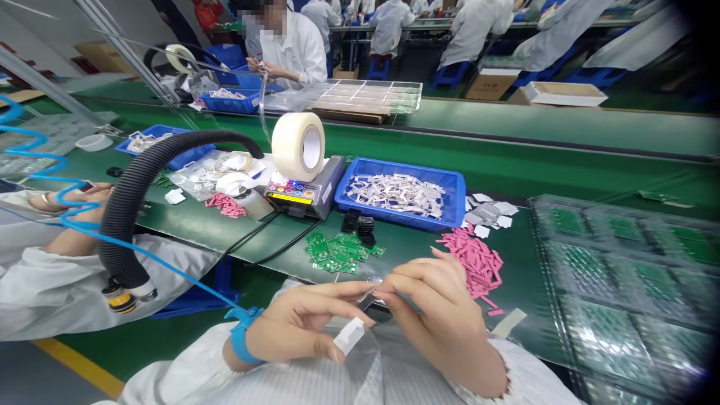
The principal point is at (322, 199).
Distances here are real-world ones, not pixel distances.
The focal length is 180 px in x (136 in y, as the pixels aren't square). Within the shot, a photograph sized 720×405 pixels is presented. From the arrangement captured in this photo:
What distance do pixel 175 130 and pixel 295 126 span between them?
653 mm

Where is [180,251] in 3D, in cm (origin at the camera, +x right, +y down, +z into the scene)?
(-45.9, 22.4, 56.9)

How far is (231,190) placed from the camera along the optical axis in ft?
1.057

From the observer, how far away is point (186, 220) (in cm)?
45.5

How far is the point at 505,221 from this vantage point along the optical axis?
378mm

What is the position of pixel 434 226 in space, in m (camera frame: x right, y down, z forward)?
(0.236, 0.075, 0.366)

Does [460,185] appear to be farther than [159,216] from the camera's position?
No

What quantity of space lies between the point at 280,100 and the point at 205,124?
59.9 centimetres

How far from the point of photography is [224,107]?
794mm

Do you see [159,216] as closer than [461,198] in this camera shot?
No

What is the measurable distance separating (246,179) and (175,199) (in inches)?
12.25

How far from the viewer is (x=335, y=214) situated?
0.431 meters

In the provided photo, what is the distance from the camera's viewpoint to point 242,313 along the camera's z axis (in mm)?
188

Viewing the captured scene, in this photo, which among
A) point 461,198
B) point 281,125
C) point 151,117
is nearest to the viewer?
point 281,125

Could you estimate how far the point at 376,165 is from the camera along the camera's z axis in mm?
457

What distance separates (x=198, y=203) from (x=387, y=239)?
0.512 metres

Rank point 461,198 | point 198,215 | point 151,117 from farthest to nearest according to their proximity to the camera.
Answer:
point 151,117 > point 198,215 > point 461,198

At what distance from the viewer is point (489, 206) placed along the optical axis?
0.393 metres

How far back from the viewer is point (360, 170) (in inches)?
18.88

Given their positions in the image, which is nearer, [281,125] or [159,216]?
[281,125]

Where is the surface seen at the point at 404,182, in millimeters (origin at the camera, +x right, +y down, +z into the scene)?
(204, -56, 430)

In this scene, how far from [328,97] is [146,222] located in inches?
33.34

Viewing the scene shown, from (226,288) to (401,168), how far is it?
109.9 centimetres
